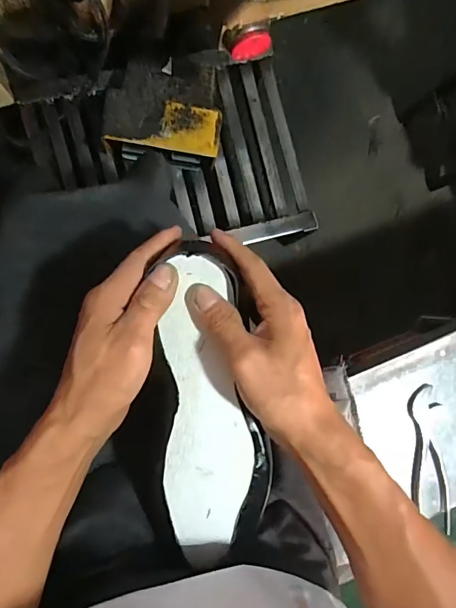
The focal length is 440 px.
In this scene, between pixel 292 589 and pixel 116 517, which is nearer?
pixel 292 589

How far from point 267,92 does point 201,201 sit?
1.004 ft

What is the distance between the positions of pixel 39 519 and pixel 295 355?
0.204m

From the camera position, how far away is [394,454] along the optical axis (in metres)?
0.616

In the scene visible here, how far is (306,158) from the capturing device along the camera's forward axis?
1.340 m

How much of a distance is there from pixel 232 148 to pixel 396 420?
2.357 ft

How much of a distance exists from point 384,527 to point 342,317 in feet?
3.474

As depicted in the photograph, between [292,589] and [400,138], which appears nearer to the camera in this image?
[292,589]

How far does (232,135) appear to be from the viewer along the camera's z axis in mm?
1043

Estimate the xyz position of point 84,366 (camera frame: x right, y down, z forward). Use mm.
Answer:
(-94, 41, 290)

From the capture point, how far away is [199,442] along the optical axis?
0.344m

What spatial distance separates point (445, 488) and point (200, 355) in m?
0.446

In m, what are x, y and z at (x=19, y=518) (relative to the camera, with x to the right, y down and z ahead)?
(-0.135, 0.139, 0.286)

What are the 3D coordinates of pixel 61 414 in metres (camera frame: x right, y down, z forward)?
(-0.110, 0.073, 0.291)

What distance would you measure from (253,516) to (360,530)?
0.096 meters

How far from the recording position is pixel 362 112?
4.328ft

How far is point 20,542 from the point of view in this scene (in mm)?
289

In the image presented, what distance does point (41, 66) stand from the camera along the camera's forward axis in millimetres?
992

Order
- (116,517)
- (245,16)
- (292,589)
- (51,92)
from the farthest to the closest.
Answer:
(51,92) → (245,16) → (116,517) → (292,589)

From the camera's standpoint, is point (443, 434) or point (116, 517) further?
point (443, 434)

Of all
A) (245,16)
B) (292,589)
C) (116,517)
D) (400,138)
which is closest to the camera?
(292,589)

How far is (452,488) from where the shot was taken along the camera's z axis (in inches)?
23.31

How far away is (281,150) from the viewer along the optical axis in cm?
105.8
